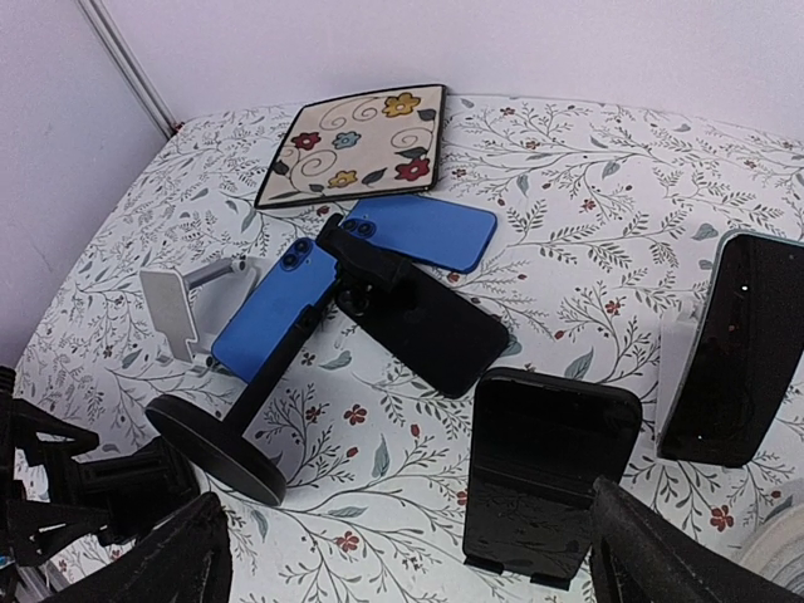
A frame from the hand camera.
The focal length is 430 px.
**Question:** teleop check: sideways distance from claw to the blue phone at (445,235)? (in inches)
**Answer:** 1.5 in to the right

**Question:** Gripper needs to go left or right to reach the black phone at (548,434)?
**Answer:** right

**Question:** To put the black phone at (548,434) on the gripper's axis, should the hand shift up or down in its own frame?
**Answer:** down

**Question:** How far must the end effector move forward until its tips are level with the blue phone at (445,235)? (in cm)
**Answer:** 30.8 cm

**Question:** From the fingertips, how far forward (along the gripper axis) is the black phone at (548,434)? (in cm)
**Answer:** 6.3 cm

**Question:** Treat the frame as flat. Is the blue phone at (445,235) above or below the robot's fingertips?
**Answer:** above

